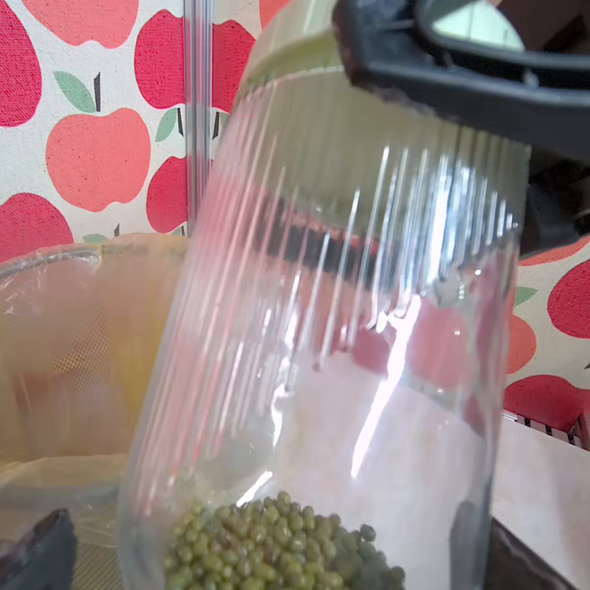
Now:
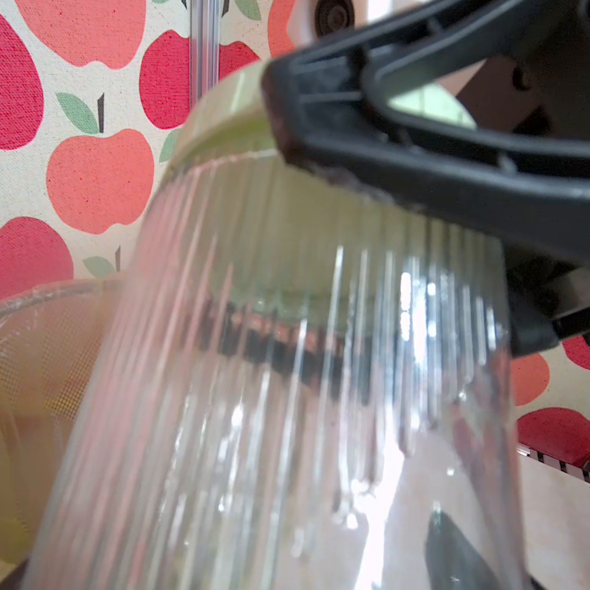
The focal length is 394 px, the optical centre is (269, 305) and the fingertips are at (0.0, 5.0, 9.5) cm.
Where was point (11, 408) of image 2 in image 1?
[18, 363]
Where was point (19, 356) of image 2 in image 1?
[24, 314]
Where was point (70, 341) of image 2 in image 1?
[72, 303]
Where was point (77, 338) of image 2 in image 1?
[78, 300]
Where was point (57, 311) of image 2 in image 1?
[60, 273]
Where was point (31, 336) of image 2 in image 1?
[36, 296]
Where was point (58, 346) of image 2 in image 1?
[61, 307]
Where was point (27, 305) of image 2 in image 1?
[32, 266]
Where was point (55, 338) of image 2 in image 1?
[58, 299]
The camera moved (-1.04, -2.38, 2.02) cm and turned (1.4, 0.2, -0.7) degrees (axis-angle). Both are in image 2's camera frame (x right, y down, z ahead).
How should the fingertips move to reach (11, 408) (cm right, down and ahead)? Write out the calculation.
Match in image 1: (18, 363)
Lens distortion: small
With the camera's turn undone = (18, 363) rotated by (-1.4, -0.2, 0.7) degrees = (14, 370)
Disparity in y = 370 − 408 = -38 px
Pixels from centre = 370 − 305 = 65 px
Depth = (focal length × move down − pixels from centre × move ahead) ÷ disparity = (394 × (-2.38) − 65 × 2.02) ÷ (-38) = (-937.72 − 131.3) ÷ (-38) = -1069.02 ÷ (-38) = 28.1 cm
Right of the camera ≈ -18.4 cm
Down from the camera ≈ 6.9 cm
Offset = (right, down, depth) − fingertips = (-18.4, 6.9, 28.1) − (0.0, 5.0, 9.5) = (-18.4, 1.9, 18.6) cm
Between the fingers? no
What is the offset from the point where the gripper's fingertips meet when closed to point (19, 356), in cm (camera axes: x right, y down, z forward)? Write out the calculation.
Match in image 1: (24, 314)
Lens distortion: small
With the camera's turn undone = (24, 314) rotated by (-1.4, -0.2, 0.7) degrees = (22, 321)
Disparity in y = 321 − 356 = -35 px
Pixels from centre = 321 − 305 = 16 px
Depth = (focal length × move down − pixels from centre × move ahead) ÷ disparity = (394 × (-2.38) − 16 × 2.02) ÷ (-35) = (-937.72 − 32.32) ÷ (-35) = -970.04 ÷ (-35) = 27.7 cm
Right of the camera ≈ -17.6 cm
Down from the camera ≈ 3.4 cm
Offset = (right, down, depth) − fingertips = (-17.6, 3.4, 27.7) − (0.0, 5.0, 9.5) = (-17.6, -1.6, 18.2) cm
Between the fingers? no
